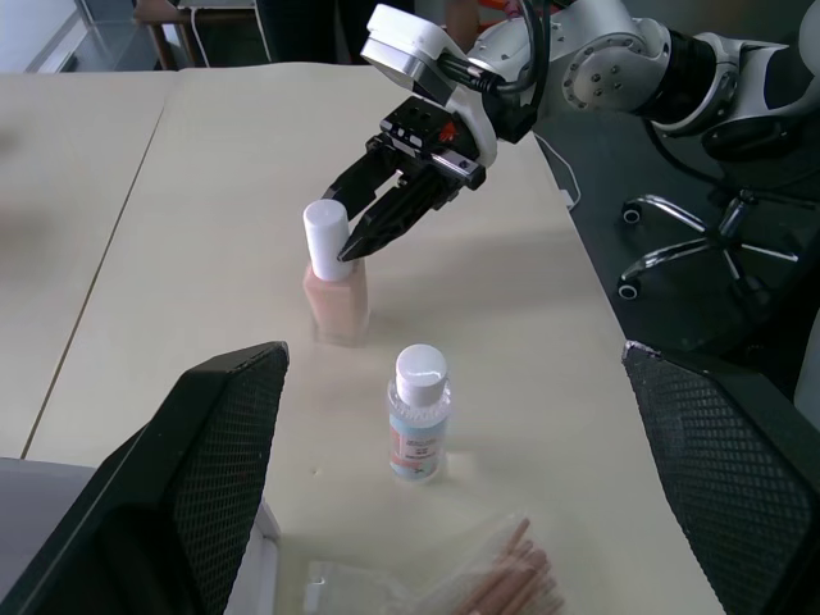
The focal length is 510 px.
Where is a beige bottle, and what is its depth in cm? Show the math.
Location: (335, 285)
Opposite edges: (305, 275), (364, 270)
Size in pixels = sqrt((364 - 305)**2 + (275 - 270)**2) = 59 px
True size ~ 3.5 cm
Depth = focal length * true size / size in pixels = 510 * 3.5 / 59 = 30.3 cm
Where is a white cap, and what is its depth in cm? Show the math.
Location: (326, 217)
Opposite edges: (322, 201), (335, 280)
Size in pixels = sqrt((335 - 322)**2 + (280 - 201)**2) = 80 px
True size ~ 4.6 cm
Depth = focal length * true size / size in pixels = 510 * 4.6 / 80 = 29.3 cm
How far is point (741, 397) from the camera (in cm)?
7.0
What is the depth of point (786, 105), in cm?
29.6
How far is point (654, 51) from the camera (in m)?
0.308
